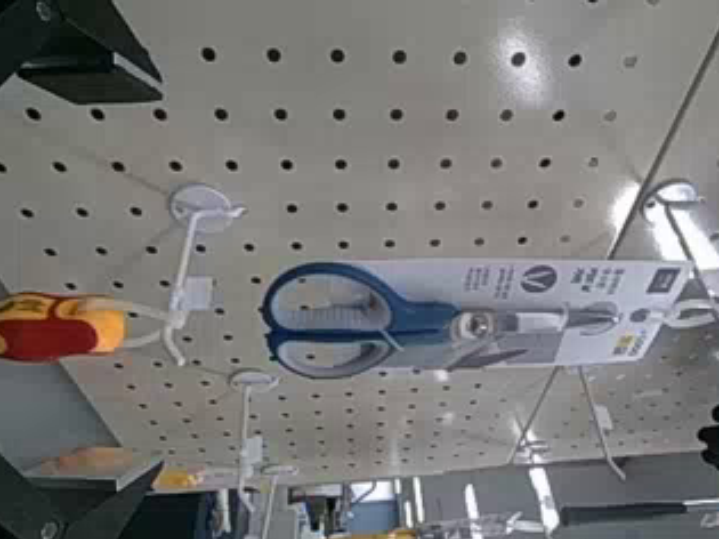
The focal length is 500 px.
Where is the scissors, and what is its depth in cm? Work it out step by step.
Pixel: (370, 325)
Edge pixels: (265, 320), (516, 320)
Span in pixels = 516 - 265 = 251 px
Actual span ≈ 12.0 cm
Depth = focal length × actual span / span in pixels = 500 × 12.0 / 251 = 23.9 cm
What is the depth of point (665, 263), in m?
0.230
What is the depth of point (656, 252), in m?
0.344
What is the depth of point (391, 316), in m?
0.228
